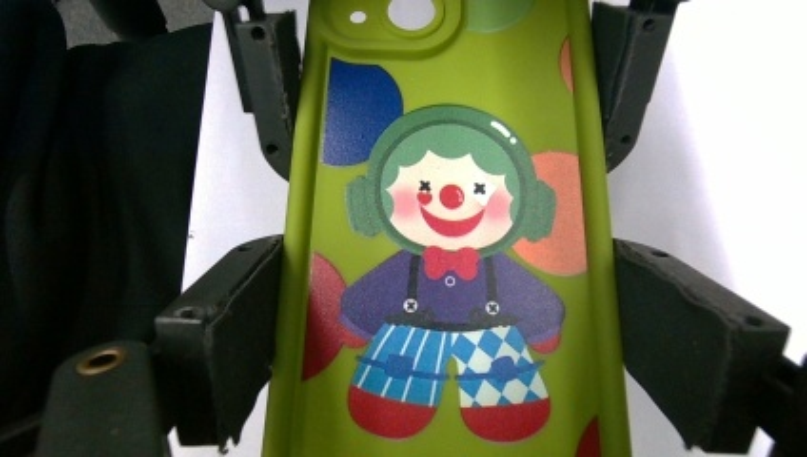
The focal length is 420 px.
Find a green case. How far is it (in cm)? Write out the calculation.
Pixel: (450, 353)
Endpoints: (286, 228), (608, 228)
Apparent size = 608 - 286 = 322 px
Physical size ≈ 6.2 cm
Distance from the camera = focal length · physical size / apparent size = 420 · 6.2 / 322 = 8.1 cm
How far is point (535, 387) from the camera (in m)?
0.073
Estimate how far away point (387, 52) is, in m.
0.090
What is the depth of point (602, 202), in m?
0.082
